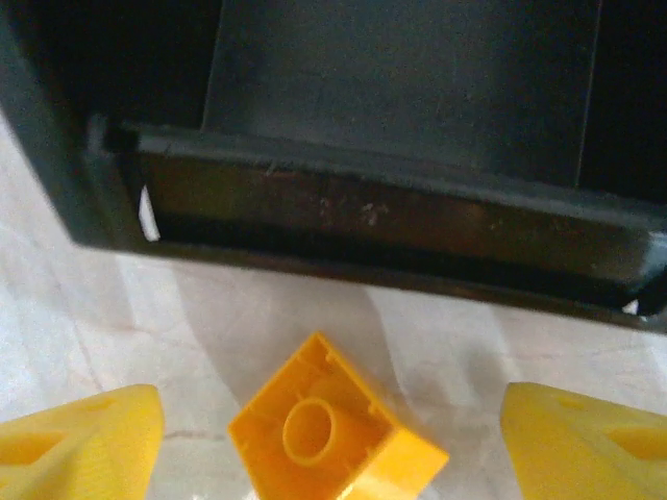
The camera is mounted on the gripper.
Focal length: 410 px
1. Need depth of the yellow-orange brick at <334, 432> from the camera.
8.2 cm
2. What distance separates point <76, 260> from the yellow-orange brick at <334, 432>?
7.6 cm
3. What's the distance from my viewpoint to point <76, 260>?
10.3 cm
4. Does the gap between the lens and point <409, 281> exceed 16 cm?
no
